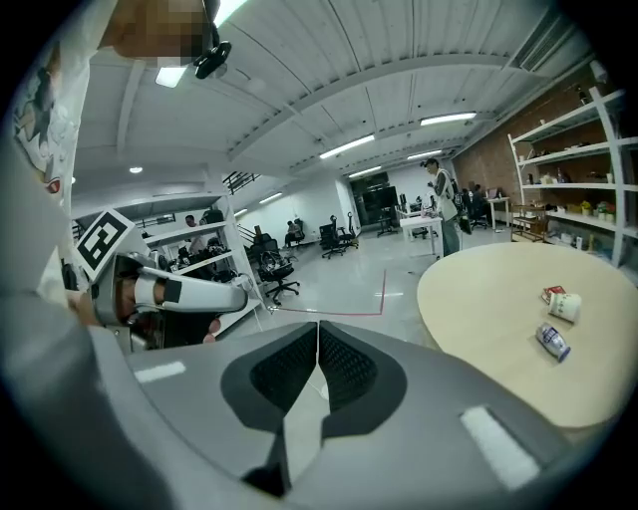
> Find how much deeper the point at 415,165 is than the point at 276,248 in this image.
roughly 1.97 metres
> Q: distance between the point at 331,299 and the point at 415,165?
roughly 6.07 metres
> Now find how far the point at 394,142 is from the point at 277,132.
roughly 3.58 metres
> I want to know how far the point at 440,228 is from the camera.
roughly 1.80 metres
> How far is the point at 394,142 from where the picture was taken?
roughly 3.77 metres
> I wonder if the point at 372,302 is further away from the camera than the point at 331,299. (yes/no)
no
